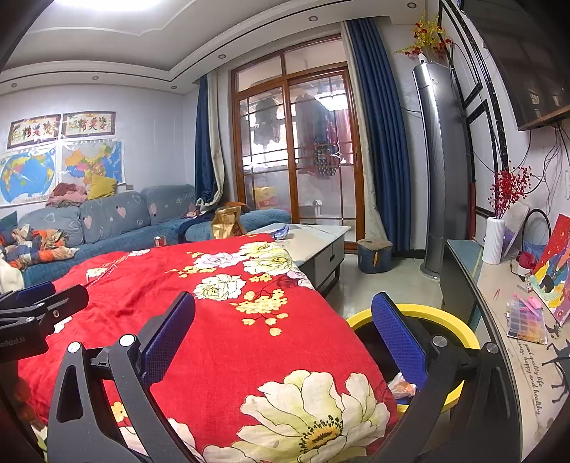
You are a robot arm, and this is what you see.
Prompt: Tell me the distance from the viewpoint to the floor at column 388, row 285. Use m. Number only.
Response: 1.522

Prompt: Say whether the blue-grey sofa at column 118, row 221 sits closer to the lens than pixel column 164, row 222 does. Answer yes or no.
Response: yes

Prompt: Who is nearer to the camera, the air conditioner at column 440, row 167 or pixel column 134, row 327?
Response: pixel column 134, row 327

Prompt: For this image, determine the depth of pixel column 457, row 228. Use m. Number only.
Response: 1.364

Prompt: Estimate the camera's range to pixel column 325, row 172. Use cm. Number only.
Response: 250.3

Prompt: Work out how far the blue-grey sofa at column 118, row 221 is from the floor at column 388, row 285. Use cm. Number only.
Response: 293.0

